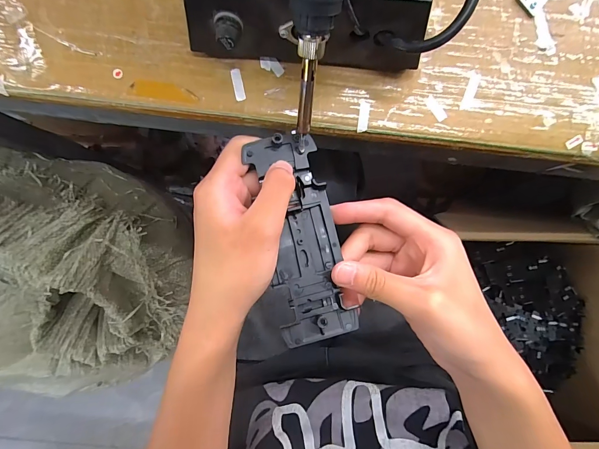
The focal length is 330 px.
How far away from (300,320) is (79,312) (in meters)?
0.389

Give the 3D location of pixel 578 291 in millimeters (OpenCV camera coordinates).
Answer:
(671, 161, 779)

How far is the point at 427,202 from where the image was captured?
2.194 feet

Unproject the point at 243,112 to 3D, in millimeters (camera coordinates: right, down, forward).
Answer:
(-36, -72, 209)

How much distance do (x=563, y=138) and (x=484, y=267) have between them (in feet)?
1.864

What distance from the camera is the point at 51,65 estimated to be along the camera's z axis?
8.18 inches

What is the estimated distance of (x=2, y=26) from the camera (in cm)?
20.7

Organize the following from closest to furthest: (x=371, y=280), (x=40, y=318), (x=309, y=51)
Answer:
(x=309, y=51) → (x=371, y=280) → (x=40, y=318)

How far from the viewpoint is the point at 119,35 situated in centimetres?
20.8

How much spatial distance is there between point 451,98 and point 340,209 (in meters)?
0.099

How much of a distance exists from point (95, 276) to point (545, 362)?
3.079ft

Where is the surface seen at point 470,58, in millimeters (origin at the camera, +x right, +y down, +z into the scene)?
(108, -105, 205)

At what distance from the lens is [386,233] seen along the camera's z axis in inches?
8.33

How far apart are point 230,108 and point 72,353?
0.405 metres

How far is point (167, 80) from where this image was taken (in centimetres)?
20.7

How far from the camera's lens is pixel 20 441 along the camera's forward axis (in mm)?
1021

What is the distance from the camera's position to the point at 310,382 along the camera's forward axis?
329 millimetres

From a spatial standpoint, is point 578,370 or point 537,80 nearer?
point 537,80

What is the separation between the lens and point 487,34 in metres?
0.204

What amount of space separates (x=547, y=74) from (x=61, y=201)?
19.43 inches

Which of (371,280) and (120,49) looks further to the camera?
(120,49)

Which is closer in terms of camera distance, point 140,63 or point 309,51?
point 309,51

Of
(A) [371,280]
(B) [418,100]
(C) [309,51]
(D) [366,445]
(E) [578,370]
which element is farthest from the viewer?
(E) [578,370]
